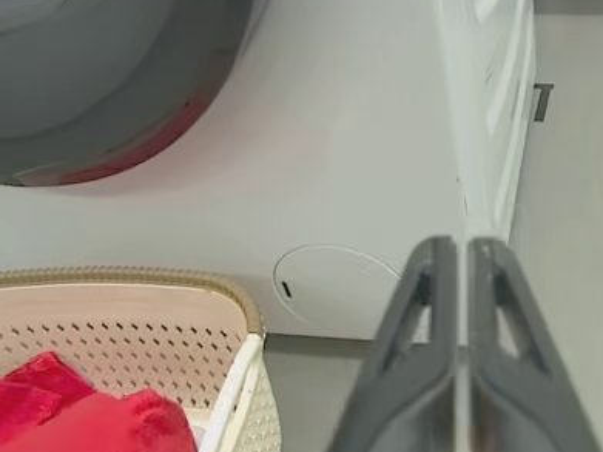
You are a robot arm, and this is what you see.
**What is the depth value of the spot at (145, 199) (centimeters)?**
I'd estimate 55.3 cm.

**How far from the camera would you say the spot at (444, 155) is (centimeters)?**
The camera is 44.9 cm from the spot at (444, 155).

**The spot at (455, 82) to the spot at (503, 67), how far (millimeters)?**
The distance is about 194 mm.

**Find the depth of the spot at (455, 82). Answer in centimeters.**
I'd estimate 42.1 cm.

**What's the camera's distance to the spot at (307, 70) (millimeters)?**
I'd say 434 mm.

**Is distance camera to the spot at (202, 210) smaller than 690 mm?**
Yes.

